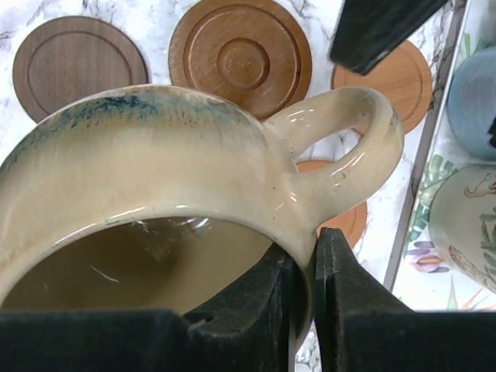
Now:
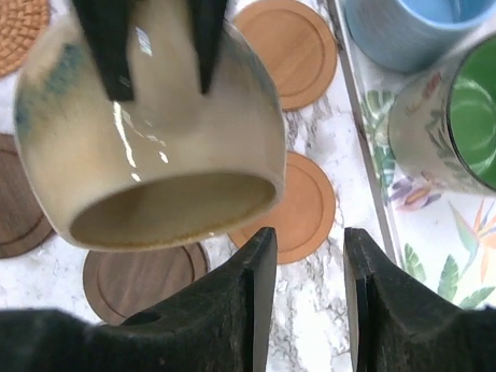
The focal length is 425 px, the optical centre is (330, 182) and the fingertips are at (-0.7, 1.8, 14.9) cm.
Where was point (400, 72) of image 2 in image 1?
[470, 152]
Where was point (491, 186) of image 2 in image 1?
out of view
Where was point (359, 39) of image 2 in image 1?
[453, 109]
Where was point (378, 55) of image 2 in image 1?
[462, 131]
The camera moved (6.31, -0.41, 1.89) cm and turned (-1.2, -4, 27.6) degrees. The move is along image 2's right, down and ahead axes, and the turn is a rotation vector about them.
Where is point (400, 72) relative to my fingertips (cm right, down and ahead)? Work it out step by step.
In image 1: (470, 152)
Lens distortion: small
Without the rotation = (470, 152) rotated by (1.2, 4, -27.6) degrees = (470, 72)
Shift in x = 470 - 400 = 70 px
Pixels from centre = 470 - 330 = 140 px
Depth = (focal length * move right - pixels from centre * move ahead) / shift = (425 * 6.31 - 140 * 1.89) / 70 = (2681.75 - 264.6) / 70 = 2417.15 / 70 = 34.5 cm
Right of the camera = (x - centre x) * depth / focal length = (400 - 330) * 34.5 / 425 = 5.7 cm
Down from the camera = (y - centre y) * depth / focal length = (72 - 182) * 34.5 / 425 = -8.9 cm
Offset = (right, down, depth) - fingertips = (5.7, -8.9, 34.5) - (-0.7, 1.8, 14.9) = (6.4, -10.7, 19.6) cm
Would closing now pinch that exact spot? no
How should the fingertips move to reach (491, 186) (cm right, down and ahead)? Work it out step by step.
In image 1: out of view, so can't triangulate
Depth: about 25.0 cm
Right of the camera = (x - centre x) * depth / focal length = (491 - 330) * 25.0 / 425 = 9.5 cm
Down from the camera = (y - centre y) * depth / focal length = (186 - 182) * 25.0 / 425 = 0.2 cm
Offset = (right, down, depth) - fingertips = (9.5, 0.2, 25.0) - (-0.7, 1.8, 14.9) = (10.2, -1.6, 10.1) cm
Would closing now pinch that exact spot? no
